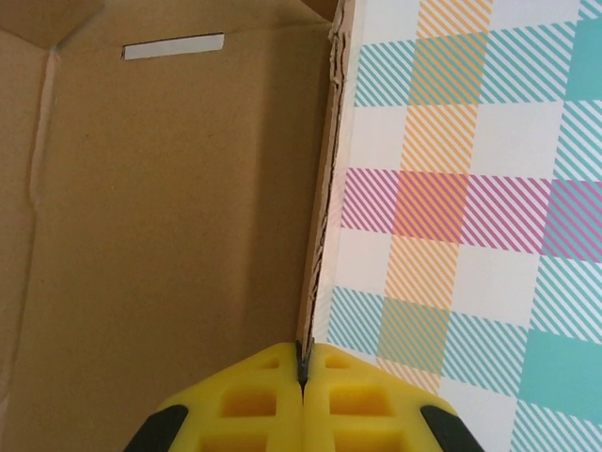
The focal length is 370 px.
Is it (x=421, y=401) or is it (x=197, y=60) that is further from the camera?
(x=197, y=60)

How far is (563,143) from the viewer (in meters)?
0.414

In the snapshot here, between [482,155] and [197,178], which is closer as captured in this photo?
[197,178]

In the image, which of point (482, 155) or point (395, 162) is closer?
point (482, 155)

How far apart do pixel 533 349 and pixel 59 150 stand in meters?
0.505

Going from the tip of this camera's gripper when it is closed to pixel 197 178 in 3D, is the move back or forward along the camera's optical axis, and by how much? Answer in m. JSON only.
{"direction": "forward", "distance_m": 0.068}

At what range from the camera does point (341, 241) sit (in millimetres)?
545

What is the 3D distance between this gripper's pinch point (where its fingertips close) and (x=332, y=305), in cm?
47.2

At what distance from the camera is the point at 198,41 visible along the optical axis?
15.8cm

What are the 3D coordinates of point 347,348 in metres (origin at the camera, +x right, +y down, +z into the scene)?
(0.075, 0.179, 0.544)

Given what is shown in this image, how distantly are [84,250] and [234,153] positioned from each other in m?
0.098

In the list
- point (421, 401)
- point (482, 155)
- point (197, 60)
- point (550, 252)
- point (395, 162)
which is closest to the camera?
point (421, 401)

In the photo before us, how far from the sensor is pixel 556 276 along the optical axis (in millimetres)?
420

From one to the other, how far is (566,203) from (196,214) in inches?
16.97

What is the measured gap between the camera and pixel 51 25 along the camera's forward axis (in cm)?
17.9

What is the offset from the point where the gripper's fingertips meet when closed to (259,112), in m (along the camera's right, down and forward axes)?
(-0.017, -0.081, 0.056)

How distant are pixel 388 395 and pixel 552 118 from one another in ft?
1.552

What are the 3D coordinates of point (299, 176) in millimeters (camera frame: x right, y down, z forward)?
(1, -20, 143)

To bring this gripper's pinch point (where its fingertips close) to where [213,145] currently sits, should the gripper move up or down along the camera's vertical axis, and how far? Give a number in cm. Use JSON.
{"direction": "up", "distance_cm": 7.0}

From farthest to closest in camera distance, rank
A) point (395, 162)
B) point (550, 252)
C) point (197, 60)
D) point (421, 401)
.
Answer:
point (395, 162) > point (550, 252) > point (197, 60) > point (421, 401)

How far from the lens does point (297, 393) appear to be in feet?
0.222

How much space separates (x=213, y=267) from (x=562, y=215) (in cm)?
42.6

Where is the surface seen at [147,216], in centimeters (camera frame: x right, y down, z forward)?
(-6.9, -0.5, 17.1)

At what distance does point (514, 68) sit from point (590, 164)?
13.9 centimetres

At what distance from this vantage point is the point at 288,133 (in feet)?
0.474

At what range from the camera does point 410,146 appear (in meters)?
0.496

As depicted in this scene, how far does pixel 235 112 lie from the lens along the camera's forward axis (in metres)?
0.153
